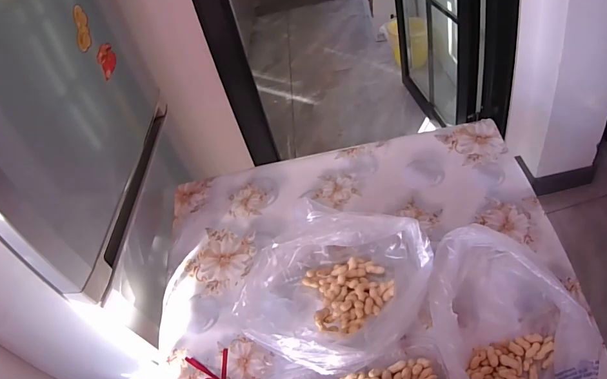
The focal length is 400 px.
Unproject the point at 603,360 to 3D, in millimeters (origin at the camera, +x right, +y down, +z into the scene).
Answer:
(383, 230, 367)

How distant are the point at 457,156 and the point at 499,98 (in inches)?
20.05

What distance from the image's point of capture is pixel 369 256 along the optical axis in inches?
22.72

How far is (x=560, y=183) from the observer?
3.800 feet

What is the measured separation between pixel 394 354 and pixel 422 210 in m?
0.26

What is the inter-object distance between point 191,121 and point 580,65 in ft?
3.53

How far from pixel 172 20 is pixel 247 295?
0.67 metres

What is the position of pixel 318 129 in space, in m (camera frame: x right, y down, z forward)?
(0.065, -0.269, 1.750)

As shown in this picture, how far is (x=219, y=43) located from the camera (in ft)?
2.92

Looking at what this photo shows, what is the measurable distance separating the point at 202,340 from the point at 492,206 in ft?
1.63

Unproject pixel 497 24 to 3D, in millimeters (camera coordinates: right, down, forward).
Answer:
(506, -438, 887)

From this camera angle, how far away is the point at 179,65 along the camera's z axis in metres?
0.91

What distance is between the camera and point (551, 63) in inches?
33.74

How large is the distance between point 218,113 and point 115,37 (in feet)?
1.14

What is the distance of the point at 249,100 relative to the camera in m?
1.01

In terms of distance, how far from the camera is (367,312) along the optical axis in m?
0.48

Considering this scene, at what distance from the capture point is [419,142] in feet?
2.36

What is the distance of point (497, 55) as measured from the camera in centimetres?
95.6
